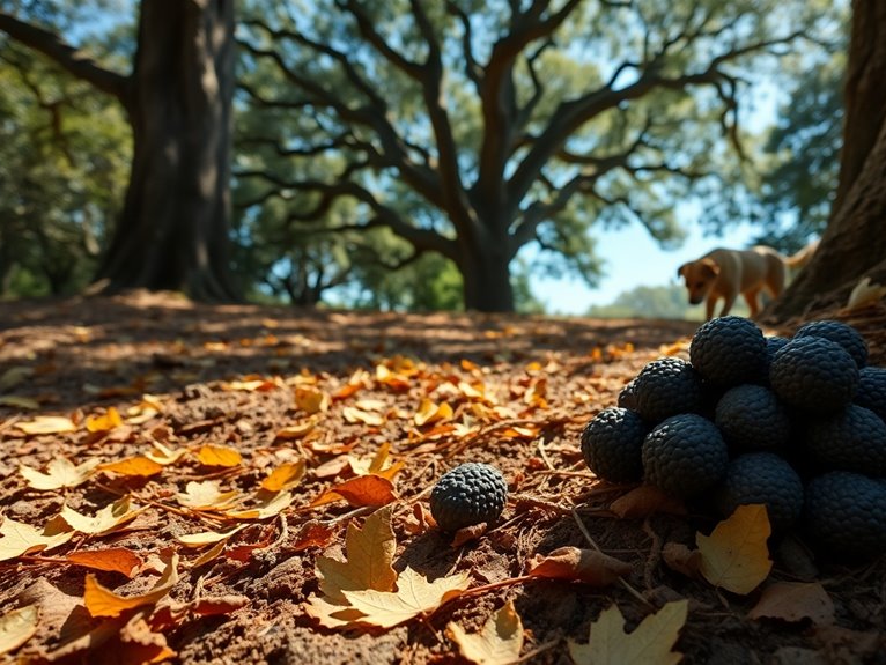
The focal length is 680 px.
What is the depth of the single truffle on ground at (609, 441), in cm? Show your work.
Edge pixels: (613, 406), (613, 484)
True span ≈ 4.7 cm
Span in pixels = 484 − 406 = 78 px
Distance from the camera = focal length × true span / span in pixels = 680 × 4.7 / 78 = 41.0 cm
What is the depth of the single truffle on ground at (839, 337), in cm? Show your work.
Edge pixels: (796, 330), (867, 363)
True span ≈ 4.7 cm
Span in pixels = √((867 − 796)² + (363 − 330)²) = 78 px
Distance from the camera = focal length × true span / span in pixels = 680 × 4.7 / 78 = 41.0 cm
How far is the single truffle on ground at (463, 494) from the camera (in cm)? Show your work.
Edge pixels: (429, 497), (507, 497)
True span ≈ 4.8 cm
Span in pixels = 507 − 429 = 78 px
Distance from the camera = focal length × true span / span in pixels = 680 × 4.8 / 78 = 41.8 cm
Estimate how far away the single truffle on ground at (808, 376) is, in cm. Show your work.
Edge pixels: (768, 375), (859, 375)
True span ≈ 4.9 cm
Span in pixels = 859 − 768 = 91 px
Distance from the camera = focal length × true span / span in pixels = 680 × 4.9 / 91 = 36.6 cm
